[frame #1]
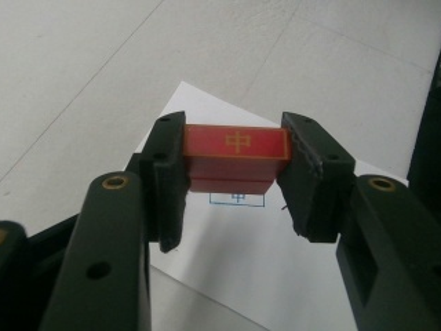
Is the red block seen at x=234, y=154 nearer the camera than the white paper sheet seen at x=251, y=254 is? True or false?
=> True.
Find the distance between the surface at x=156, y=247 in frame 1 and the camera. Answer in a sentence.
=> The surface at x=156, y=247 in frame 1 has a depth from the camera of 14.9 cm.
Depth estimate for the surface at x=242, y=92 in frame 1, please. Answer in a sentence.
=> The estimated depth of the surface at x=242, y=92 in frame 1 from the camera is 19.4 cm.
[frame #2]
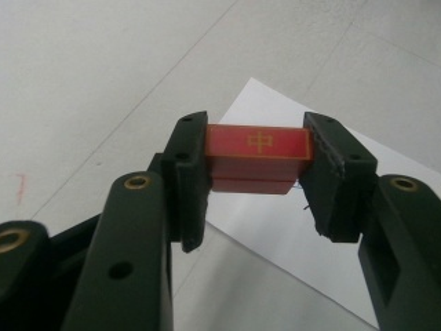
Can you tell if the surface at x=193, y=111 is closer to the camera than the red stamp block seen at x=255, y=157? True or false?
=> False.
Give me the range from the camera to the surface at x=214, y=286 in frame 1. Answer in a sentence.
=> The surface at x=214, y=286 in frame 1 sits 14.4 cm from the camera.
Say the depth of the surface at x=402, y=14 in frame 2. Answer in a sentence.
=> As far as I can tell, the surface at x=402, y=14 in frame 2 is 25.1 cm from the camera.
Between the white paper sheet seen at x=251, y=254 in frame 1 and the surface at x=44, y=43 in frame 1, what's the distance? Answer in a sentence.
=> As the crow flies, the white paper sheet seen at x=251, y=254 in frame 1 to the surface at x=44, y=43 in frame 1 is 19.4 cm.
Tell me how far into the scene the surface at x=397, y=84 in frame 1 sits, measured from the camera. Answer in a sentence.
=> Measured from the camera, the surface at x=397, y=84 in frame 1 is 20.7 cm away.
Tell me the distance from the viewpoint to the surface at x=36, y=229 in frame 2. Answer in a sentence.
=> The scene depth at the surface at x=36, y=229 in frame 2 is 6.4 cm.
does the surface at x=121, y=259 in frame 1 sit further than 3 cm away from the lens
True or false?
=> True.
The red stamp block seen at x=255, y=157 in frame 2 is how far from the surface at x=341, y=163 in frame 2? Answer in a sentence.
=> Measured in 3D, the distance from the surface at x=341, y=163 in frame 2 to the red stamp block seen at x=255, y=157 in frame 2 is 2.8 cm.
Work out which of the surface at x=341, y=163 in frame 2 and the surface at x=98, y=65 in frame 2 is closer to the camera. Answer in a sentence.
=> Of the surface at x=98, y=65 in frame 2 and the surface at x=341, y=163 in frame 2, the one nearer the lens is the surface at x=341, y=163 in frame 2.
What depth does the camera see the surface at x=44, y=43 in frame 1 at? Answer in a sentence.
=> The surface at x=44, y=43 in frame 1 sits 20.1 cm from the camera.
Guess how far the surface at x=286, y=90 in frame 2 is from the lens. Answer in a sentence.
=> The surface at x=286, y=90 in frame 2 is at a depth of 21.4 cm.
